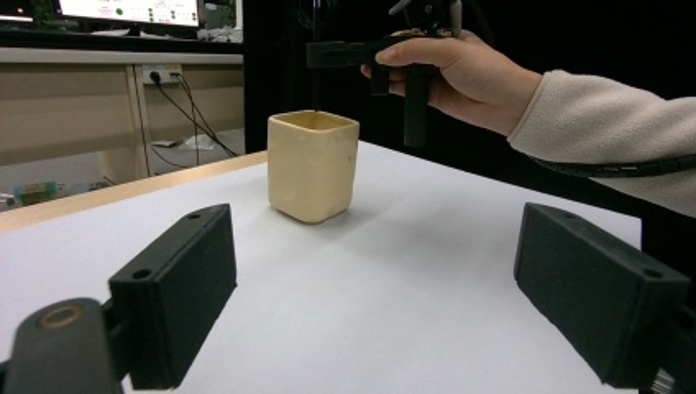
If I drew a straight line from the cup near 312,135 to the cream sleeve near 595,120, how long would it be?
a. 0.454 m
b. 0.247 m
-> b. 0.247 m
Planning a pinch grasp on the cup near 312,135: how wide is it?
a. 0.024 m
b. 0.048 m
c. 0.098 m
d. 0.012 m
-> c. 0.098 m
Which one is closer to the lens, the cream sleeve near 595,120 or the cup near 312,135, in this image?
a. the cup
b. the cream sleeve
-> b. the cream sleeve
